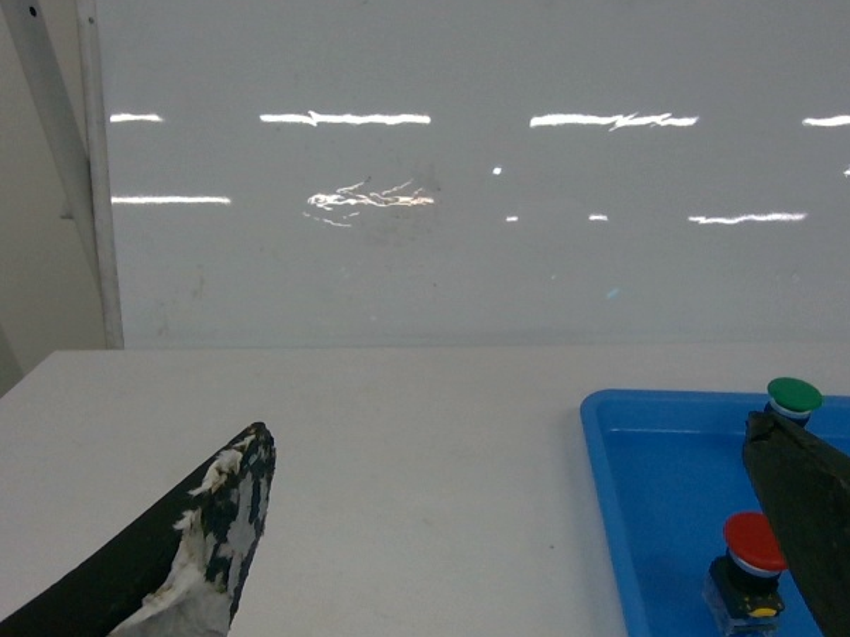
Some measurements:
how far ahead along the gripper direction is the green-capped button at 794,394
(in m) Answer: approximately 0.268 m
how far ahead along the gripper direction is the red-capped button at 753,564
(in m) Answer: approximately 0.122 m
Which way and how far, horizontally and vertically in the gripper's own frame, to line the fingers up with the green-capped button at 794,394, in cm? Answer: 24.5 cm right; 20.7 cm down
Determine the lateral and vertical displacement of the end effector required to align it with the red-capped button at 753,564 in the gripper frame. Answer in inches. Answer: 5.9 in right; 8.1 in down
